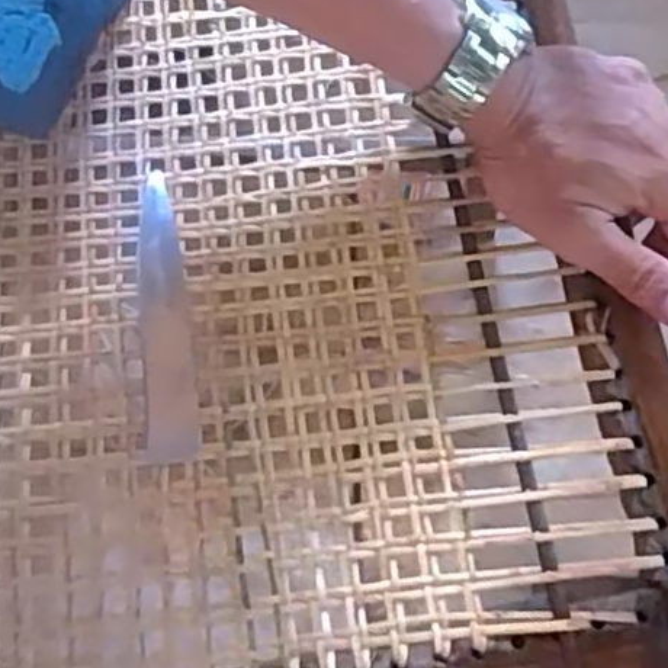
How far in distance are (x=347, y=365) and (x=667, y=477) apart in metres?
0.144

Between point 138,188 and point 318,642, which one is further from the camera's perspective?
point 138,188

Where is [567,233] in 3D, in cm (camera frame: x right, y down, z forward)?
(10.3, -4.5, 38.5)

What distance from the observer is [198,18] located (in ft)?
1.490

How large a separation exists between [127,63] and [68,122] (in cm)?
4.4

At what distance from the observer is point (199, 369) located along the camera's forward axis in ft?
1.317

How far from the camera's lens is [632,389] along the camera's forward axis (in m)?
0.389

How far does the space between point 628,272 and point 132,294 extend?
0.738 ft

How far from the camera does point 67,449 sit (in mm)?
394

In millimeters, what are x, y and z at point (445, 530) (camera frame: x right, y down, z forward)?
(47, 82, 378)

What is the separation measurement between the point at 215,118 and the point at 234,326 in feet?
0.364

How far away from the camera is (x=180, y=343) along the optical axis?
406mm

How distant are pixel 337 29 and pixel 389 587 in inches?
9.19

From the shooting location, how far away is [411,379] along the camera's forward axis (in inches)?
15.50

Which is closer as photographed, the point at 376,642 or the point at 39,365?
the point at 376,642

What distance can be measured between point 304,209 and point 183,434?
0.119 meters

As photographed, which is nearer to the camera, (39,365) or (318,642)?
(318,642)

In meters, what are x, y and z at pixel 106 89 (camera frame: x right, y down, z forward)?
(-0.117, -0.126, 0.445)

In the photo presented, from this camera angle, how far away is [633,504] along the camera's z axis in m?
0.376

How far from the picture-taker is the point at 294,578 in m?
0.374

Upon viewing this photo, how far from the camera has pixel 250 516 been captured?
1.254 feet
